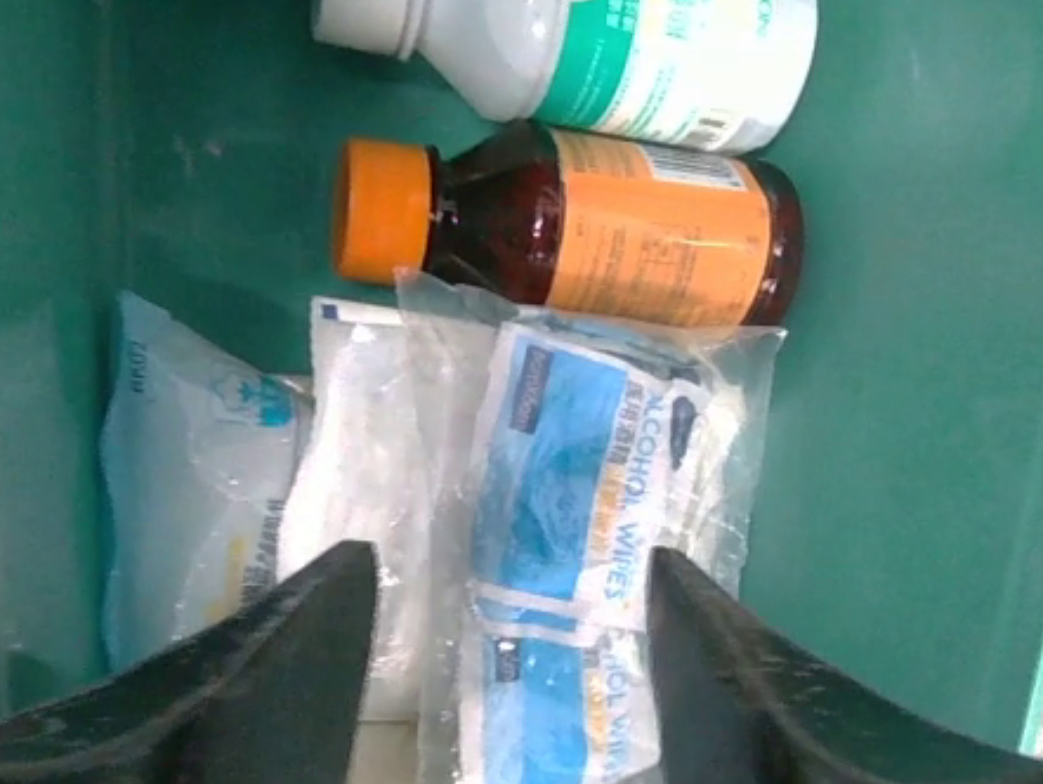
Input: What's the end-to-end length of the orange cap?
Output: 0.027 meters.
Input: In the real world, how wide is the orange cap?
Output: 0.018 meters.
Input: Could you estimate how far the white packet is from the camera?
Output: 0.187 meters.
Input: Camera-to-white bottle range?
Output: 0.174 meters.
